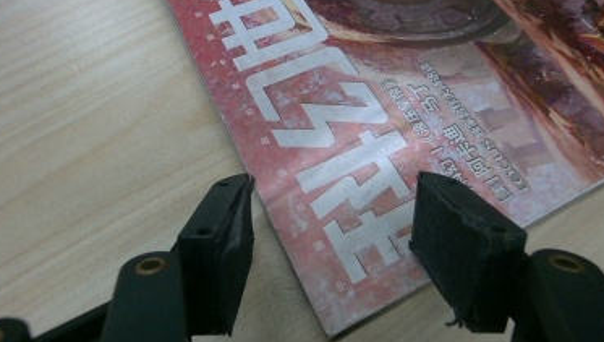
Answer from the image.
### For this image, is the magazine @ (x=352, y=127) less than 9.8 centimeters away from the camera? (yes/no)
no

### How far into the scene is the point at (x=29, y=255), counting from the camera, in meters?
about 0.113 meters

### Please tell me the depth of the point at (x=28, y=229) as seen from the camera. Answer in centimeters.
about 11.6 centimeters

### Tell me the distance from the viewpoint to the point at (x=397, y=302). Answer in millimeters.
about 106 millimeters

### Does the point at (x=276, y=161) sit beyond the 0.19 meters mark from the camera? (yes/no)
no

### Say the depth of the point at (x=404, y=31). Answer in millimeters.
about 149 millimeters

